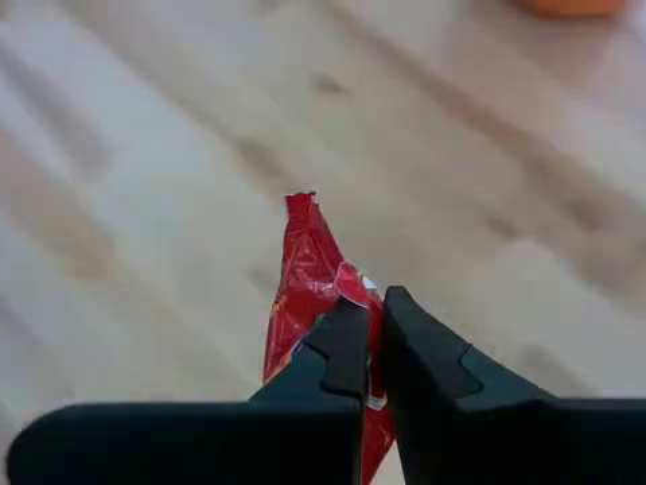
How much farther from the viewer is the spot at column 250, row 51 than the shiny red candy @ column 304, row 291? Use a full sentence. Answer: Measured from the camera, the spot at column 250, row 51 sits behind the shiny red candy @ column 304, row 291 by 191 millimeters.
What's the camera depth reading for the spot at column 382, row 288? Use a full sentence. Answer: The spot at column 382, row 288 is at a depth of 271 millimeters.
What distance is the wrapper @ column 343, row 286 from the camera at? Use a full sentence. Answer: From the lens, the wrapper @ column 343, row 286 is about 106 millimeters away.
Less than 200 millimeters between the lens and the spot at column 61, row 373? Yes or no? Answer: No.
